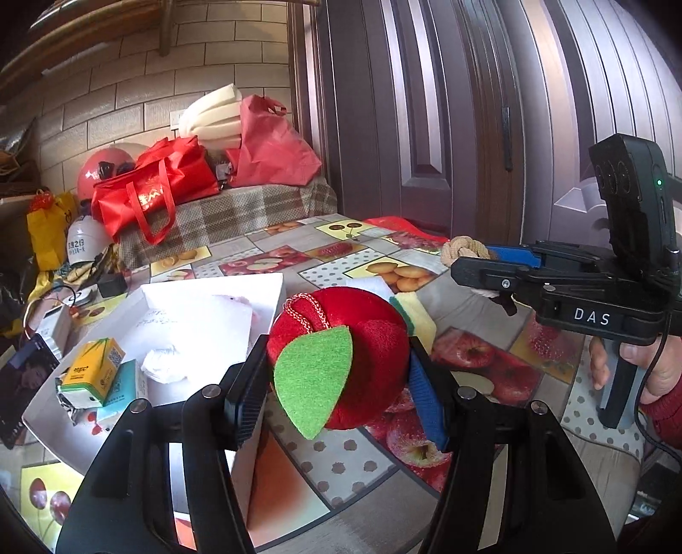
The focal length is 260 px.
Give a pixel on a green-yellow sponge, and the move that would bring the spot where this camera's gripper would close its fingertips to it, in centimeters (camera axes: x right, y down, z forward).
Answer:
(416, 315), offset (7.2, -0.1, 10.1)

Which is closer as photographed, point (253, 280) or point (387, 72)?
point (253, 280)

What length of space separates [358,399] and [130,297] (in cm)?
38.9

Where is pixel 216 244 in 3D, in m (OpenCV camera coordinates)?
(-0.306, -0.088, 0.611)

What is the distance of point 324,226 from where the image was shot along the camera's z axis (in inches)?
26.26

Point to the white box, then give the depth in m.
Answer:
[213, 307], 0.235 m

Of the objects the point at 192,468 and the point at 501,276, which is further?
the point at 501,276

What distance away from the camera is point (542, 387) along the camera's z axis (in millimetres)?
169

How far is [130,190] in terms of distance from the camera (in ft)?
1.772

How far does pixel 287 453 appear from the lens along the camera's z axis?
0.501 ft

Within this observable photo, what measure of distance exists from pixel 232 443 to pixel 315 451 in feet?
0.386

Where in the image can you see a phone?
(21, 384)

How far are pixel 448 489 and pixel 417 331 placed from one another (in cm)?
18.3

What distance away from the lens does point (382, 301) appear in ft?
0.365

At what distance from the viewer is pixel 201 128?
66.3cm

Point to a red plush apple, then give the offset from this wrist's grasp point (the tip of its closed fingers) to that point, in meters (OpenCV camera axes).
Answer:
(341, 354), offset (0.002, -0.011, -0.049)

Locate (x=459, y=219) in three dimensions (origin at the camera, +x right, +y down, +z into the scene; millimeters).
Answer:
(368, -179, 717)

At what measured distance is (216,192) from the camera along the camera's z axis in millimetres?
738

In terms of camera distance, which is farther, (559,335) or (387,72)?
(387,72)

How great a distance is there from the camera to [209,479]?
41 millimetres

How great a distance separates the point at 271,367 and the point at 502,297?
0.162m
